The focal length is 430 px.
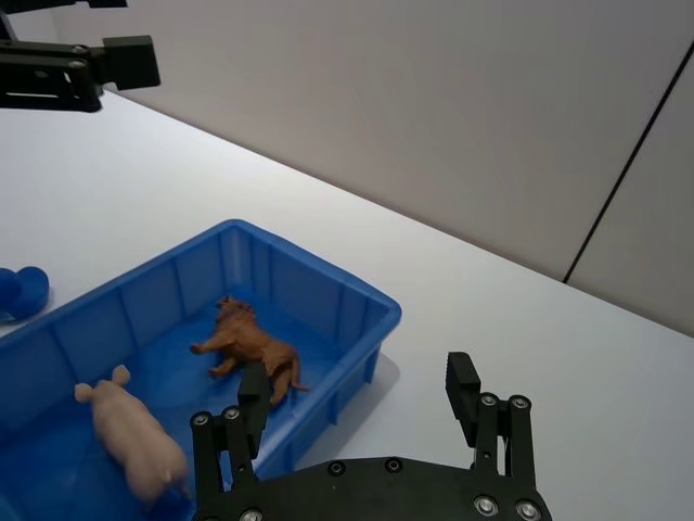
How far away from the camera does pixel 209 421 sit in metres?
0.143

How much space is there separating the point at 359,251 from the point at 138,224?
0.248m

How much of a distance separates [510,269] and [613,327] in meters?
0.114

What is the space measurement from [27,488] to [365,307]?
237mm

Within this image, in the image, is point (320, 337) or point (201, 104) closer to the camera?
point (320, 337)

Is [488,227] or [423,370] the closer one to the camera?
[423,370]

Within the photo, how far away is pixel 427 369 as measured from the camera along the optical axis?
35.5 cm

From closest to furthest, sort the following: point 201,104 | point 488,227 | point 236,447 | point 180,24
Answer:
1. point 236,447
2. point 488,227
3. point 180,24
4. point 201,104

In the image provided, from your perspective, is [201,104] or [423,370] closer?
[423,370]

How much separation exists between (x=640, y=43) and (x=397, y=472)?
0.398 m

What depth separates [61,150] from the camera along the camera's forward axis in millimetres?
582

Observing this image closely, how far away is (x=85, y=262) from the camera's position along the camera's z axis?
417mm

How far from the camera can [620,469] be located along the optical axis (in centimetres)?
30.2

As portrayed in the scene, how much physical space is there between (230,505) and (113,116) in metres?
0.733

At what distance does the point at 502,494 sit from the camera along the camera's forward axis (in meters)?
0.101

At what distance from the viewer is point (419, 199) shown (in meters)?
0.527

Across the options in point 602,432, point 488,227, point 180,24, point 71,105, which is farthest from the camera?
point 180,24

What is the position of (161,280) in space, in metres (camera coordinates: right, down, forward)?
(-0.140, 0.015, 0.324)

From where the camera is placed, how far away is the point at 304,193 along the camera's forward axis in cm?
55.9

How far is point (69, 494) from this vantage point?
0.820 feet

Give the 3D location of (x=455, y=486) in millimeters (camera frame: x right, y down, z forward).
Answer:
(27, 55, 104)

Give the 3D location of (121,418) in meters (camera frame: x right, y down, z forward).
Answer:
(-0.124, 0.088, 0.236)

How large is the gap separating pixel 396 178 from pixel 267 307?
24.5 centimetres
